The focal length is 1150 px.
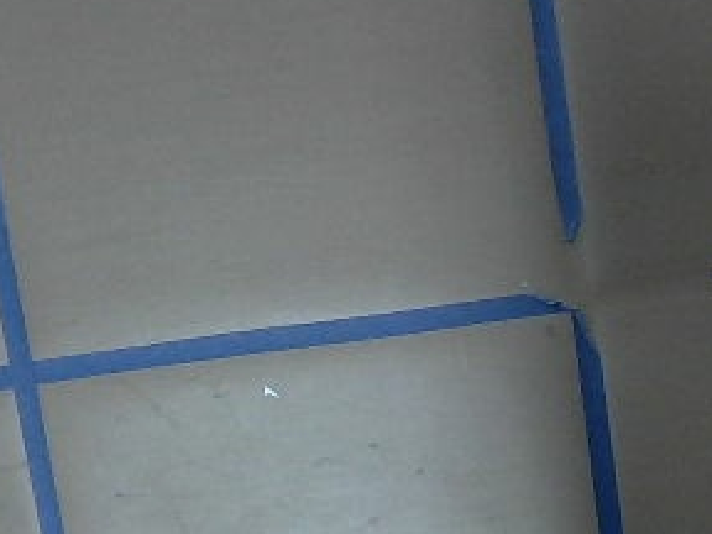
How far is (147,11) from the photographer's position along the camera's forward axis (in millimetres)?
493

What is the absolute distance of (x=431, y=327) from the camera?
483 millimetres

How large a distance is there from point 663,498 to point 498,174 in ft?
0.508

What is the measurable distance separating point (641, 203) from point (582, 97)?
0.050 metres

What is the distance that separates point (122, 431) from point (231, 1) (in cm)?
18.6

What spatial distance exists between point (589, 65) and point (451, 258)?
9.8cm

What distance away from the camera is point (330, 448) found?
490 mm

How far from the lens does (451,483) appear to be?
48.5 cm

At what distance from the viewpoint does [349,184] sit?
48.6cm

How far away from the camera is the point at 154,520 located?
500 millimetres

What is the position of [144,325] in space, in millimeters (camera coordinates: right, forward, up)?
(-89, 497, -25)

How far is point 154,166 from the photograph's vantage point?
49.5cm

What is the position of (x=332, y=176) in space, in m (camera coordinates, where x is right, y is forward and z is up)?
(-0.009, 0.486, 0.037)

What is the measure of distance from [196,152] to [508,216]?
0.132 meters

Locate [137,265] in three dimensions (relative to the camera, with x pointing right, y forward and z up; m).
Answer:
(-0.091, 0.497, 0.000)

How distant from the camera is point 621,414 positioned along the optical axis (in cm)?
47.6

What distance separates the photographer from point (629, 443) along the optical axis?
0.476 m

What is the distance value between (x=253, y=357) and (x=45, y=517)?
0.115 m
